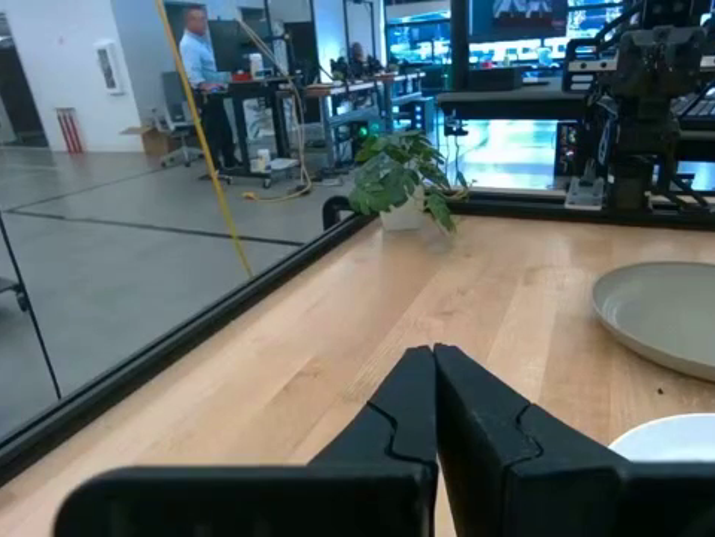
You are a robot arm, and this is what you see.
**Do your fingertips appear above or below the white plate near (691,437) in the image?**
above

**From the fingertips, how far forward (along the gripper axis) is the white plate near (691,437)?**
about 141mm

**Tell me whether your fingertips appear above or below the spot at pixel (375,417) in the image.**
above

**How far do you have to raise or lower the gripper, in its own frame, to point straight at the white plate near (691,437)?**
down: 136mm

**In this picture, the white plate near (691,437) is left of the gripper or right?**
right

